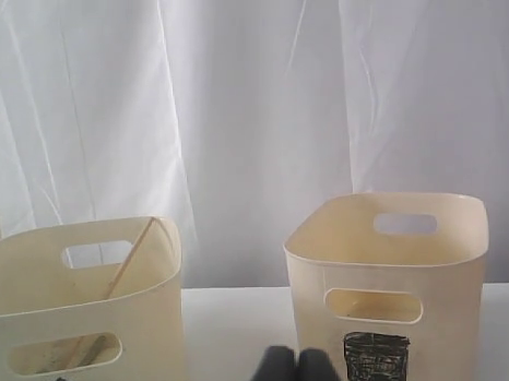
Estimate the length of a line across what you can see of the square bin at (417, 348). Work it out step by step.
Physical span ≈ 15.9 cm
Edge pixels: (293, 304), (480, 304)
Span in pixels = 480 - 293 = 187 px
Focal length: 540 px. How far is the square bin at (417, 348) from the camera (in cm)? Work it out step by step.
Depth = focal length * physical span / span in pixels = 540 * 15.9 / 187 = 45.9 cm
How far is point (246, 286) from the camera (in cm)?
86.1
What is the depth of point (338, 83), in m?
0.733
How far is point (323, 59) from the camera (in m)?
0.726
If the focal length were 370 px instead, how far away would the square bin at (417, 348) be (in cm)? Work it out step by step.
Depth = focal length * physical span / span in pixels = 370 * 15.9 / 187 = 31.5 cm
